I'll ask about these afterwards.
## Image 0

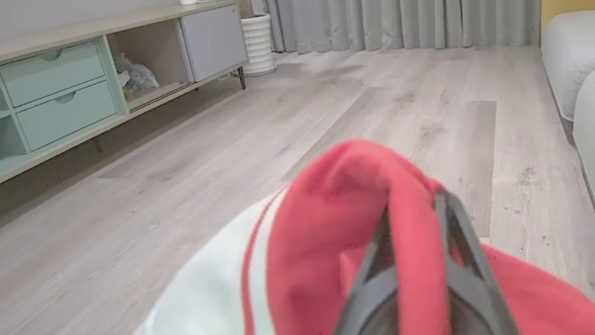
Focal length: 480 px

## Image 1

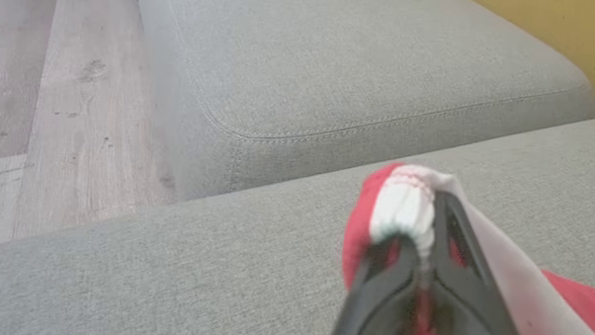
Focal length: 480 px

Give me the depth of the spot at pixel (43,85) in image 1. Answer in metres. 1.38
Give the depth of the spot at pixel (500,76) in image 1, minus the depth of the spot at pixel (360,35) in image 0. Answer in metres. -3.18
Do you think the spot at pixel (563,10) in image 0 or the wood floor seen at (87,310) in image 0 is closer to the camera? wood floor seen at (87,310) in image 0
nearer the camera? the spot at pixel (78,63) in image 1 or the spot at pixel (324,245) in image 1 spot at pixel (324,245) in image 1
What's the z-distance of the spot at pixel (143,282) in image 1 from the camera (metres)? 0.30
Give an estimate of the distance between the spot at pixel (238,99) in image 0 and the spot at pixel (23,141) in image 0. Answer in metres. 1.23
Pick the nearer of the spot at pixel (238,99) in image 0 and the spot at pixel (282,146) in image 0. spot at pixel (282,146) in image 0
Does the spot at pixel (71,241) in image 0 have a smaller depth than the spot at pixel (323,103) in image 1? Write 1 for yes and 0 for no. 0
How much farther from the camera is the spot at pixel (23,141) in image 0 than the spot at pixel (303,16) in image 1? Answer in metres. 1.12
